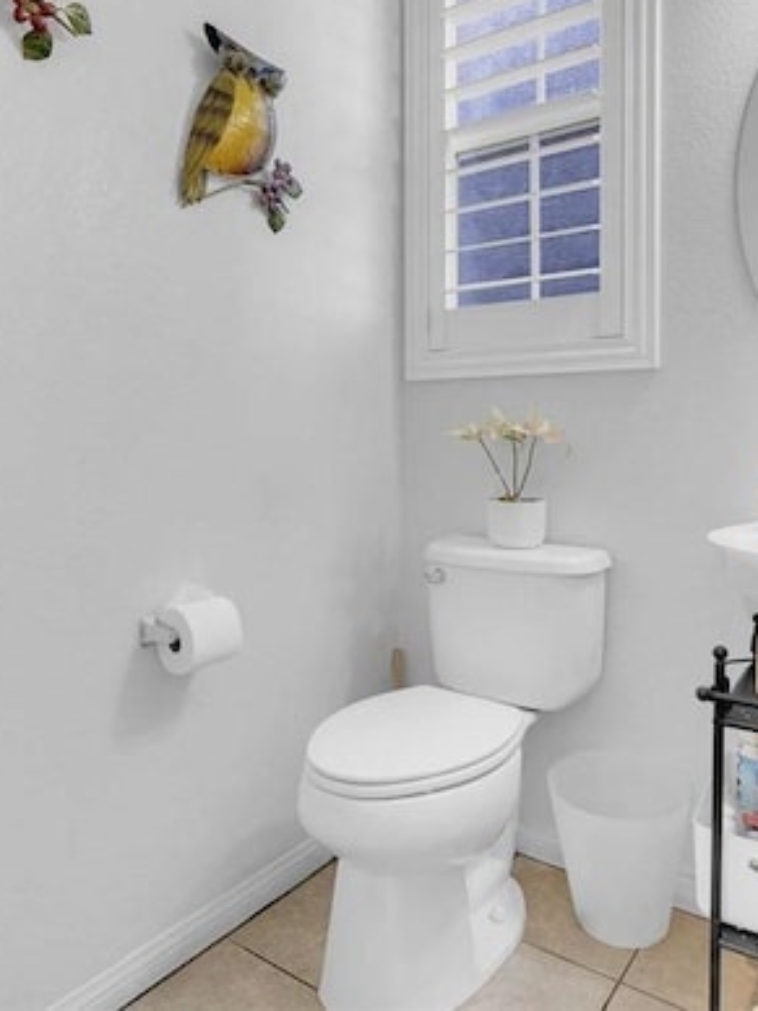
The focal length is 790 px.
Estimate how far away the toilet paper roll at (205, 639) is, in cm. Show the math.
Edge pixels: (157, 640), (244, 640)
Real span ≈ 16.1 cm
Span in the image = 244 - 157 = 87 px
Depth = focal length * real span / span in the image = 790 * 16.1 / 87 = 146.2 cm
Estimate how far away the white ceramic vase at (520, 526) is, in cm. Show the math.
Edge pixels: (486, 522), (547, 522)
Real span ≈ 14.0 cm
Span in the image = 547 - 486 = 61 px
Depth = focal length * real span / span in the image = 790 * 14.0 / 61 = 181.3 cm
